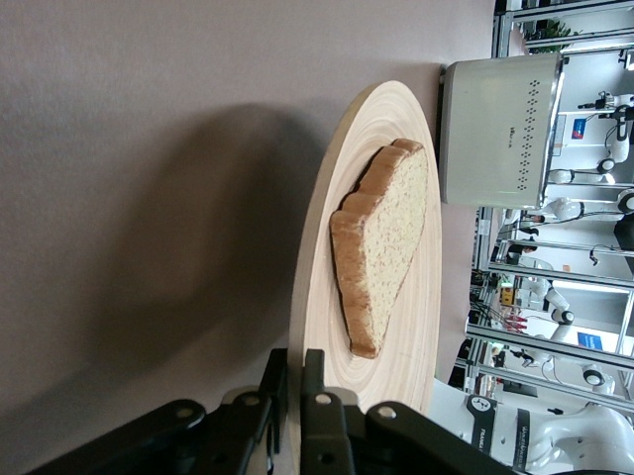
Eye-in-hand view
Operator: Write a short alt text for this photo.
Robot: A robot gripper holds the edge of a round board with a piece of bread on it, with lab equipment in the background.
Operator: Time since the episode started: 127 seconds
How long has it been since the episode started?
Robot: 127 seconds
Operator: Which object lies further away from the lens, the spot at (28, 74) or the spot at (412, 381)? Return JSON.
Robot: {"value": "spot at (412, 381)"}
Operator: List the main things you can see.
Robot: Bread slice, round board, black gripper, cream toaster-like appliance, white robot arms, metal frames
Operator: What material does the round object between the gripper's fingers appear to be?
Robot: Light-coloured wood
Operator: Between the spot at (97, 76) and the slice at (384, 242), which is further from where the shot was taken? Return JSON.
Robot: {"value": "slice at (384, 242)"}
